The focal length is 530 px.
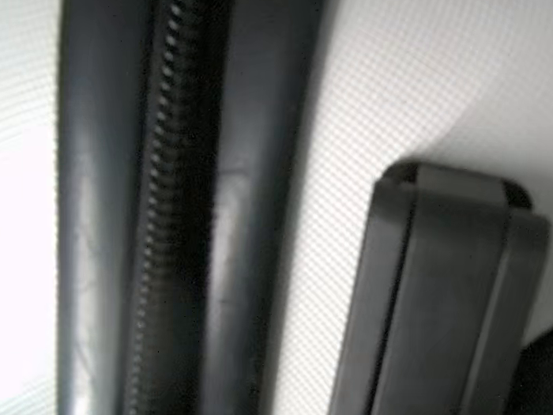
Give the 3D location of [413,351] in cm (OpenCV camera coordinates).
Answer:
(2.0, 1.9, 7.1)

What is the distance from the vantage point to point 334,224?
0.083 metres

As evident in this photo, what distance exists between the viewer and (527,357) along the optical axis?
0.079 meters

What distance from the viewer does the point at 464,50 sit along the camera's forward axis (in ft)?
0.256

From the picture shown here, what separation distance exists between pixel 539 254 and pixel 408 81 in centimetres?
3.0

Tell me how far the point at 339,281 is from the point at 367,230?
0.014 m

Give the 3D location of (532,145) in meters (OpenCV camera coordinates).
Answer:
(0.039, -0.009, 0.077)

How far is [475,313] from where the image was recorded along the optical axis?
7.0 cm

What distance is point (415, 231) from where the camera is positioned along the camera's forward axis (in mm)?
70

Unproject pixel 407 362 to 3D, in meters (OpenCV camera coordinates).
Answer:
(0.019, 0.020, 0.071)

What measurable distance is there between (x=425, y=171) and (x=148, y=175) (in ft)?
0.136

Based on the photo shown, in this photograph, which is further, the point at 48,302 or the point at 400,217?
the point at 48,302

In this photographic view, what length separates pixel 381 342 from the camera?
0.073 metres

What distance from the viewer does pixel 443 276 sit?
70 millimetres

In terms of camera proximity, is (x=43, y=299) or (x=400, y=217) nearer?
(x=400, y=217)

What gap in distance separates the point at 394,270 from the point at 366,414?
21mm

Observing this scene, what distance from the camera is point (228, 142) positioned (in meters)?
0.082

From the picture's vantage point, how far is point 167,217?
84 mm

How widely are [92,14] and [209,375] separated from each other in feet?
0.177
